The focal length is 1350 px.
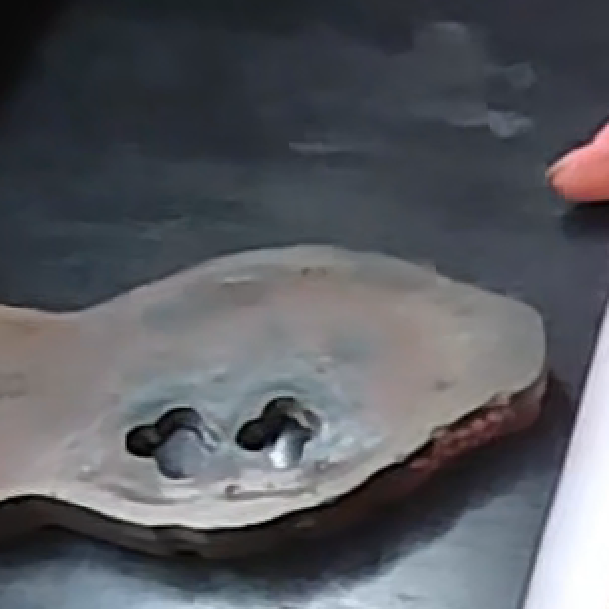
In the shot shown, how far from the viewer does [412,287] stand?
1.167 ft

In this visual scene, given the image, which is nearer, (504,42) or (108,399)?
(108,399)

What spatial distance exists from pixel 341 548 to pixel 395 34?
0.616ft

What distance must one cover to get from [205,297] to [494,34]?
0.471ft

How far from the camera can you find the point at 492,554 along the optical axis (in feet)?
1.090

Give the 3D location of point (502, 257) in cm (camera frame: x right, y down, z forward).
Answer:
(5.7, -1.3, 38.6)

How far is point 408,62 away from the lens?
1.449 ft

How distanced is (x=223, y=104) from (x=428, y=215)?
8.7 centimetres

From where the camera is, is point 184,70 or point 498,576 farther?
point 184,70

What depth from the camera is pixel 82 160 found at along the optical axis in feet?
1.434

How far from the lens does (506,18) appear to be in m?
0.445

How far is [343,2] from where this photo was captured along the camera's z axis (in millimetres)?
463

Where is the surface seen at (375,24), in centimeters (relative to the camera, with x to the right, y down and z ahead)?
(2.4, -9.3, 45.4)

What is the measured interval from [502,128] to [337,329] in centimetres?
10.3

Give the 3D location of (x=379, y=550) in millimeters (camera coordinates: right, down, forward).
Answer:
(19, 63, 340)

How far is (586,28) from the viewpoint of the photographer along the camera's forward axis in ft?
1.422

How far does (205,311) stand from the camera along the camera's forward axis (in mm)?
364

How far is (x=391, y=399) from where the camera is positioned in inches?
13.23

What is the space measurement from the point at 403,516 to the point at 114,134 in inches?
6.77

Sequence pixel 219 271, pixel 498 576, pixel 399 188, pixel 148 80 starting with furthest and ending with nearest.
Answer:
pixel 148 80 > pixel 399 188 > pixel 219 271 > pixel 498 576

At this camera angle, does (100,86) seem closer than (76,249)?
No

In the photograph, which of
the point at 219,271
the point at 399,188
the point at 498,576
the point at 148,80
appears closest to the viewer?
the point at 498,576

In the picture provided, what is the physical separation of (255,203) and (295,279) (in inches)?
2.27
